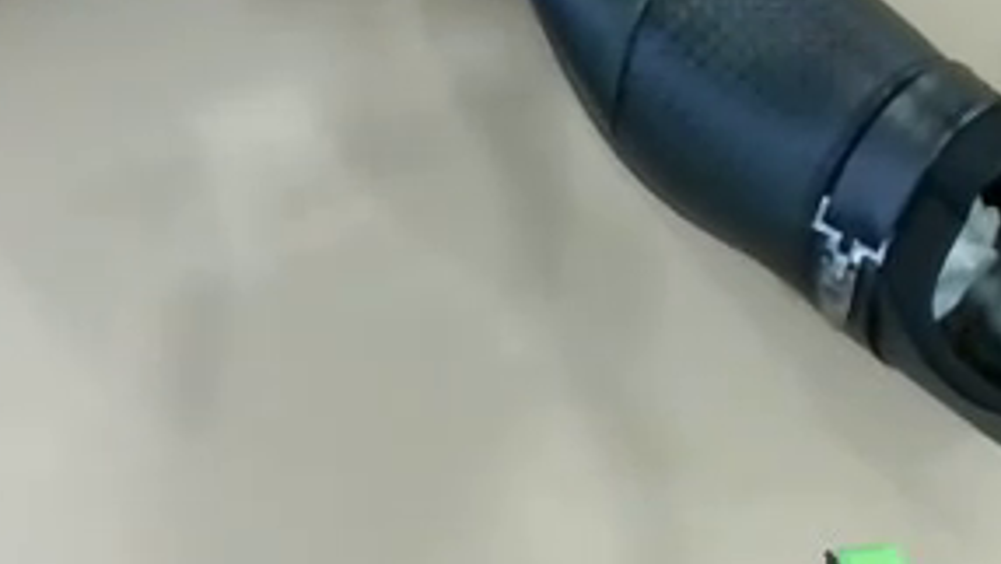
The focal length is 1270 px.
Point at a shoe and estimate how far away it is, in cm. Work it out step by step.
Pixel: (740, 71)
Edges: (732, 245), (916, 29)
Size in the image = √((916 − 732)² + (245 − 29)²) = 284 px
Actual size ≈ 8.7 cm
Depth = focal length × actual size ÷ size in the image = 1270 × 8.7 ÷ 284 = 38.9 cm
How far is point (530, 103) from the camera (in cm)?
41.5
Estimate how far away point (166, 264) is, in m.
0.41
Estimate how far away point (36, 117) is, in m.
0.40
